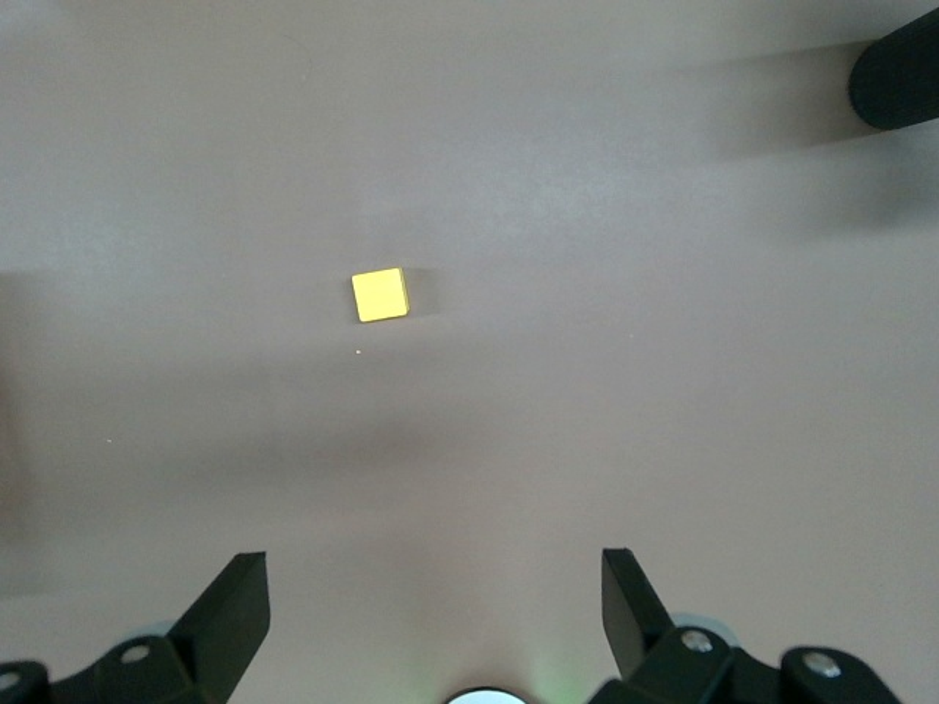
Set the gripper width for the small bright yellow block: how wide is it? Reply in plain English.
It measures about 2 inches.
